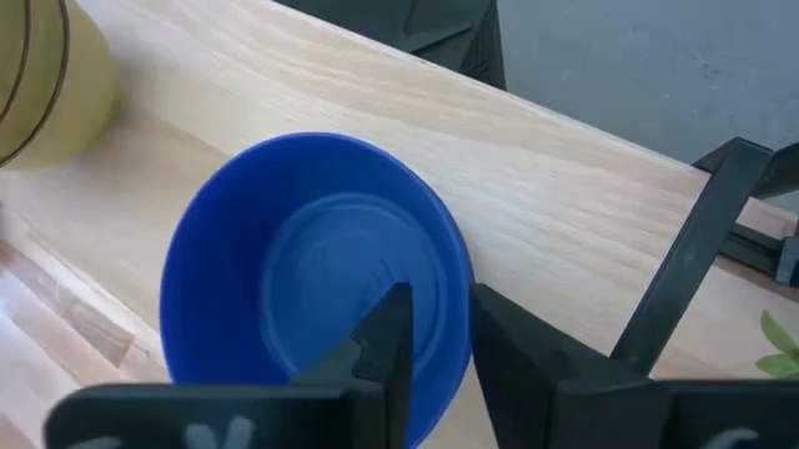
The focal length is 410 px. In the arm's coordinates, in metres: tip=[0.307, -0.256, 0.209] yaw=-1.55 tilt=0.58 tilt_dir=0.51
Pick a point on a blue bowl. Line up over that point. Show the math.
Blue bowl: pixel (315, 225)
Spot straight below the gripper: (473, 292)
Gap right in the picture ≈ -0.064 m
Gap up in the picture ≈ 0.029 m
Picture right, in the arm's axes = (cos(yaw), sin(yaw)) = (cos(-1.55), sin(-1.55)) = (0.021, -1.000)
Picture up, in the arm's axes = (-sin(yaw), cos(yaw)) = (1.000, 0.021)
Move = gap right × picture right + gap up × picture up = -0.064 × (0.021, -1.000) + 0.029 × (1.000, 0.021) = (0.028, 0.065) m
Goal = tip + move = (0.307, -0.256) + (0.028, 0.065) = (0.335, -0.191) m
Distance to move = √(0.028² + 0.065²) = 0.071 m
Lined up before moving (within 0.02 m)? 0.071 ≥ 0.02, so no
